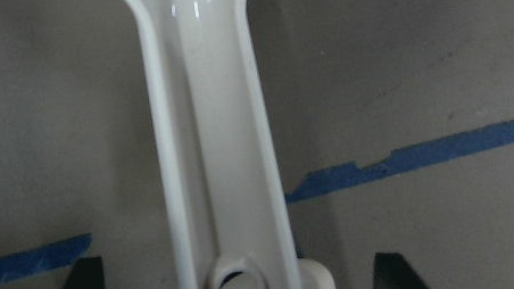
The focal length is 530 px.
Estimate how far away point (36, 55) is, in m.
0.201
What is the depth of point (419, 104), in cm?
21.8
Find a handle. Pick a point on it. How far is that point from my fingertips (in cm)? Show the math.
Where the fingertips would meet: pixel (236, 277), depth ≈ 16.0 cm
Handle: pixel (223, 193), depth ≈ 13.6 cm
Forward = object depth − fingertip depth = 13.6 − 16.0 = -2.4 cm
Right of the fingertips ≈ -0.5 cm
Down from the fingertips ≈ -3.0 cm
Distance = √(forward² + right² + down²) = √((-2.4)² + (-0.5)² + (-3.0)²) = 3.9 cm
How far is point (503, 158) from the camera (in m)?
0.222
